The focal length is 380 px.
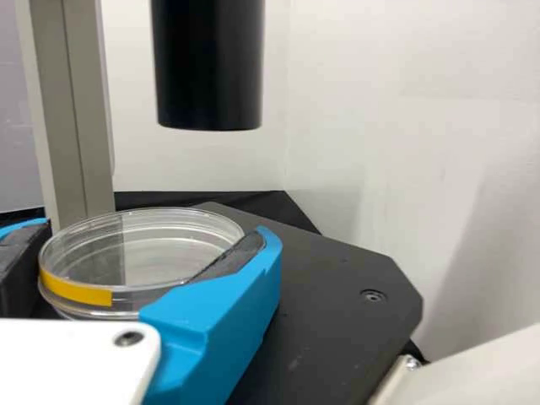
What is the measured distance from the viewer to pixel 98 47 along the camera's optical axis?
0.876ft

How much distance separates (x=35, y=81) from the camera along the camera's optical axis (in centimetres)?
24.4

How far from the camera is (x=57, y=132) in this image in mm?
259

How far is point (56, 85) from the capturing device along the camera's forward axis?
9.89 inches

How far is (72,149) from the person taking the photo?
0.270 metres

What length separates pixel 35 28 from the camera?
234 millimetres

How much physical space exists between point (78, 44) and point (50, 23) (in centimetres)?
2.0

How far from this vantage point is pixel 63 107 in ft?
0.847

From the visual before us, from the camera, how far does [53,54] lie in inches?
9.66

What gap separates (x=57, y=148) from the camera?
10.31 inches

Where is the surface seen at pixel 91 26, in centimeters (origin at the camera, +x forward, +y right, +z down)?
(25.7, -12.0, -11.8)

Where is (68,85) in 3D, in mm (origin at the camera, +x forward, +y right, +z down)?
(257, -135, -78)

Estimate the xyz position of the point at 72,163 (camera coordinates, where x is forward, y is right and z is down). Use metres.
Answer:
(0.272, -0.140, -0.027)
